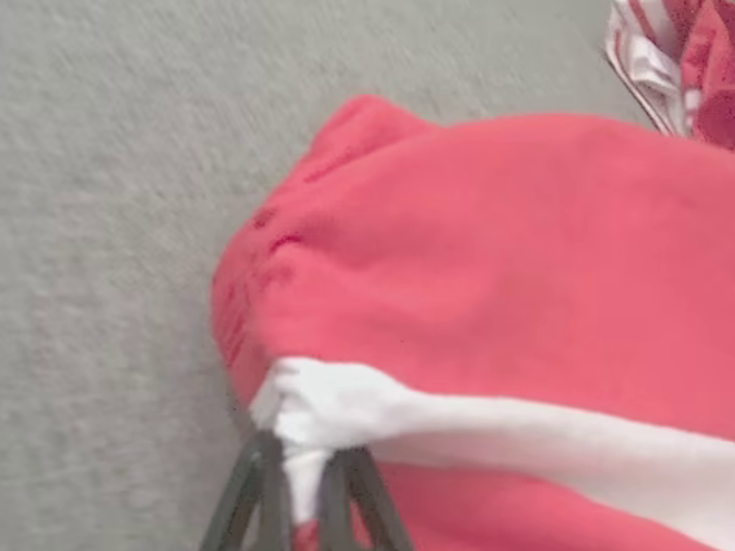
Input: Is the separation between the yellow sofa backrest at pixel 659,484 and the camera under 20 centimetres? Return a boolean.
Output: Can't see any yellow sofa backrest.
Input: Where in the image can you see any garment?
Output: 672,448
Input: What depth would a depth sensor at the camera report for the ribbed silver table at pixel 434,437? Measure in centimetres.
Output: Ribbed silver table not found.
